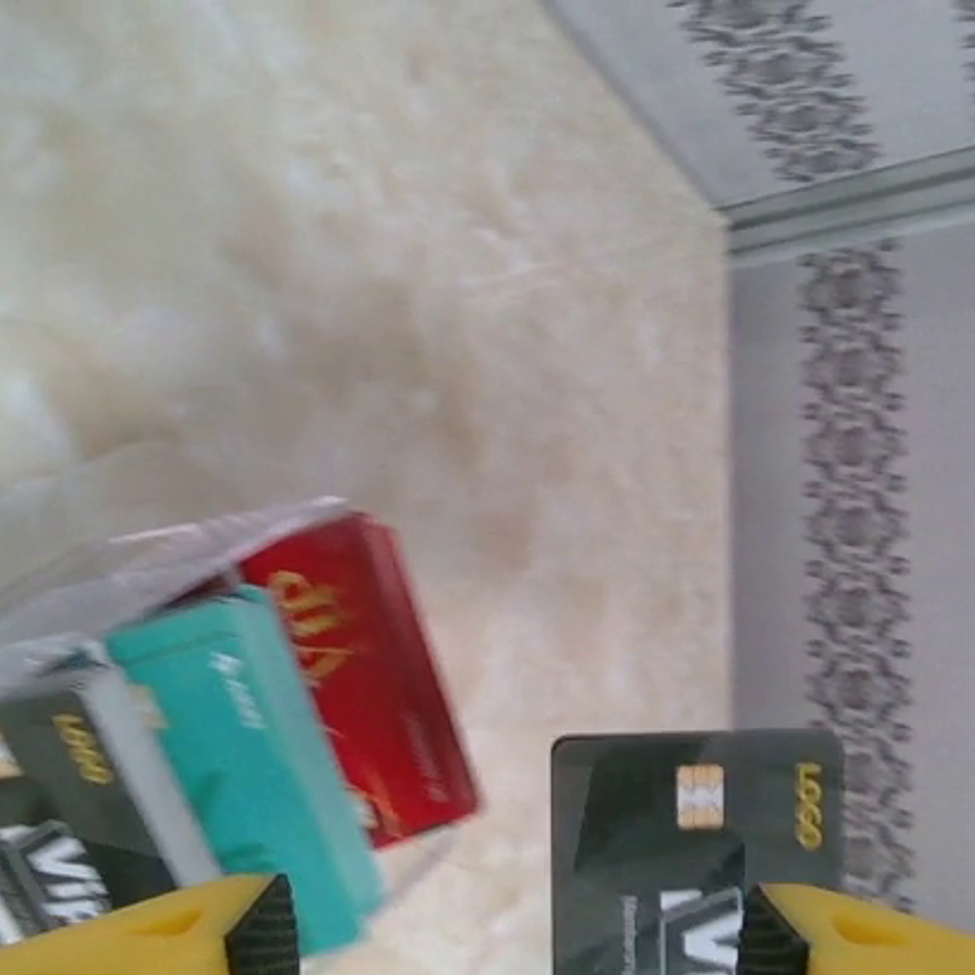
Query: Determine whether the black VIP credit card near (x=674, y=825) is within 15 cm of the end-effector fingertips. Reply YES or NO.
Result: YES
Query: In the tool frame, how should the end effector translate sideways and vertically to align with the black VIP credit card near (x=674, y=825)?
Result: 2.8 cm right, 4.0 cm down
